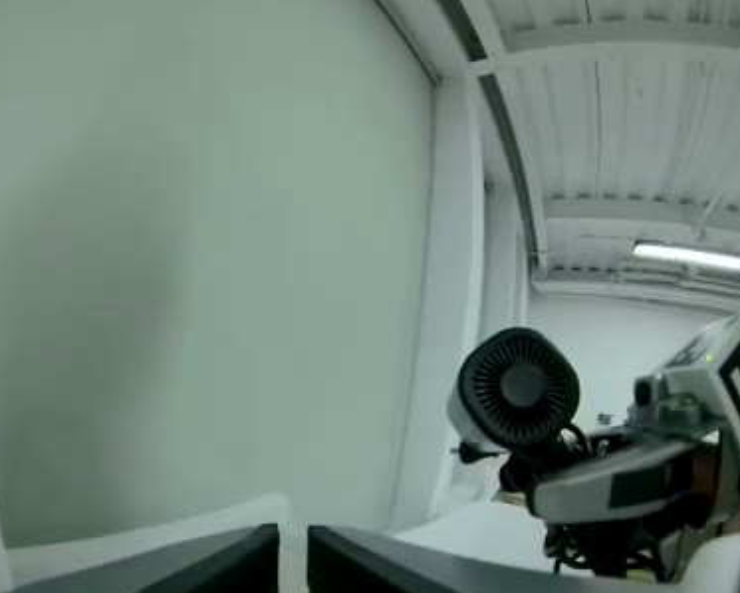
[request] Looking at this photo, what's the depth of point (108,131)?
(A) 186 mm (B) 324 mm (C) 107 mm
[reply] B
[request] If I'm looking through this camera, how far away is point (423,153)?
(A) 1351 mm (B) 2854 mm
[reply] A
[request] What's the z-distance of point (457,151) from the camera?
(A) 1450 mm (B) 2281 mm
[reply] A
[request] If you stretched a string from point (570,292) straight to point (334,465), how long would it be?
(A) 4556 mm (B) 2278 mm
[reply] A
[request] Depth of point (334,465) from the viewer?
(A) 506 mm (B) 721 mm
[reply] B
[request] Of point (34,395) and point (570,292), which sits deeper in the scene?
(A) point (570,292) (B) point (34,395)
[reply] A
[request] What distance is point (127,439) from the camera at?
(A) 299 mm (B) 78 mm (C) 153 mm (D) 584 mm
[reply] A
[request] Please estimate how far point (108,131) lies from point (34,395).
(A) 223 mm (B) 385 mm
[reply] B
